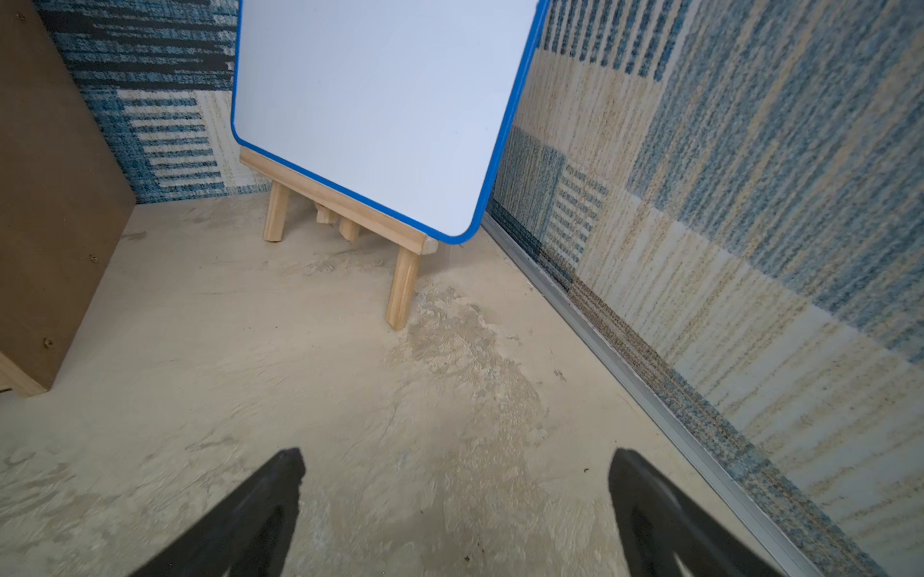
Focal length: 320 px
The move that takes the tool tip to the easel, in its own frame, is 101 millimeters left, 25 millimeters up and 202 millimeters forward.
